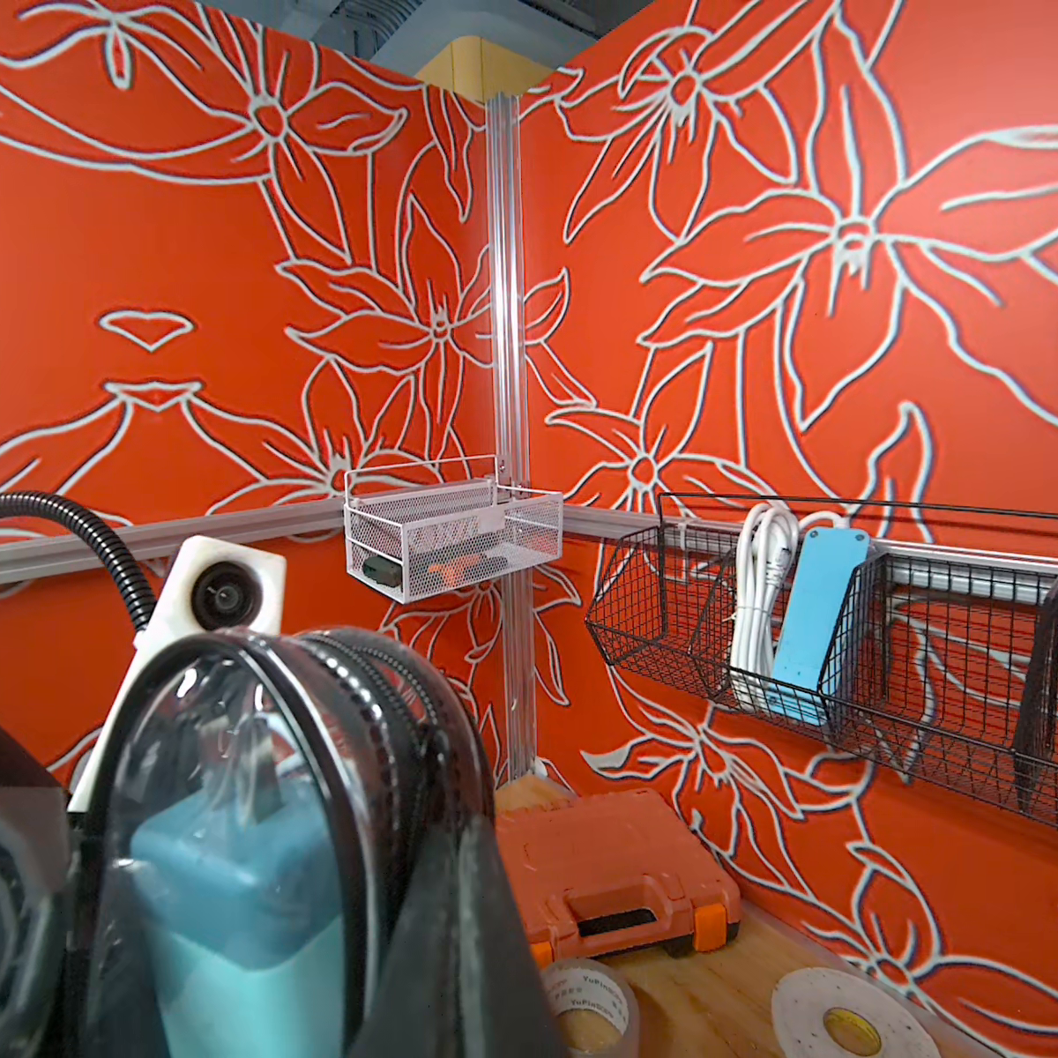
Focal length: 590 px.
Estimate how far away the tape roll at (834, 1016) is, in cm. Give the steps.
Physical span ≈ 12.0 cm
Edges: (772, 1013), (909, 1013)
Span in pixels = 909 - 772 = 137 px
Depth = focal length * physical span / span in pixels = 590 * 12.0 / 137 = 51.7 cm
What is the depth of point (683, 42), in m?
0.63
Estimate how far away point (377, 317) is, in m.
0.76
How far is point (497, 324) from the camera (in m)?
0.87
